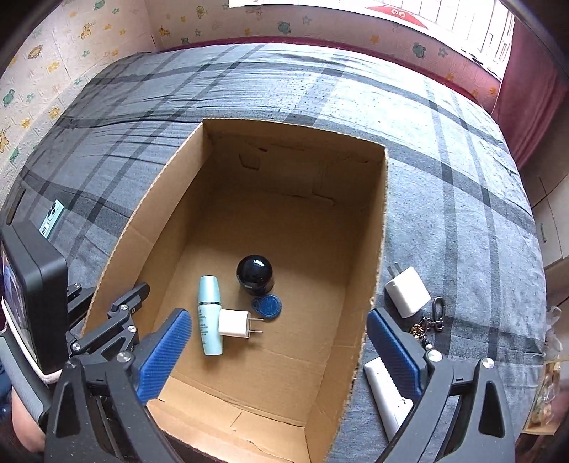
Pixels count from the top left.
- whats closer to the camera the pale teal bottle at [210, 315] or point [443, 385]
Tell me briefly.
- Going with point [443, 385].
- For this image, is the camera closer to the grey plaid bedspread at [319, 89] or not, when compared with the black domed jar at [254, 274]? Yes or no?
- no
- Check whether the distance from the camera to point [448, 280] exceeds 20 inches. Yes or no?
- no
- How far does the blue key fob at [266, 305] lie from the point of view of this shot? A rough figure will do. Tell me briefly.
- 9 inches, roughly.
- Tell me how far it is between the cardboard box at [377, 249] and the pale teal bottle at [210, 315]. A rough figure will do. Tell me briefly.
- Roughly 7 inches in a straight line.
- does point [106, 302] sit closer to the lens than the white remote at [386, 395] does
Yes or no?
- yes
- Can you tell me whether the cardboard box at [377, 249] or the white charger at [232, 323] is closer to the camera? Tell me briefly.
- Should be the cardboard box.
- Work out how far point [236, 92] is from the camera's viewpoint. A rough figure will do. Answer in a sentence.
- It's 17 inches away.
